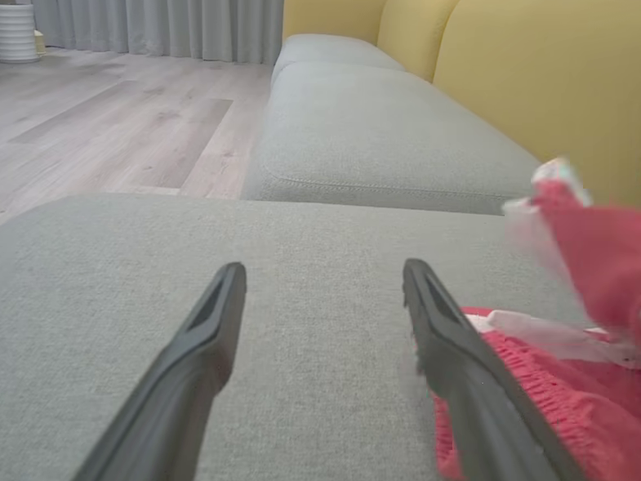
The spot at (333, 201) and the spot at (149, 53) differ in depth, and the closer of them is the spot at (333, 201).
The spot at (398, 37) and the spot at (205, 162) differ in depth, and the closer of them is the spot at (205, 162).
The spot at (298, 73) and the spot at (51, 60) differ in depth, and the closer of them is the spot at (298, 73).
The spot at (242, 165) is at a depth of 4.9 ft.
Measured point to point, the spot at (149, 53) and the spot at (298, 73) are 9.4 ft apart.
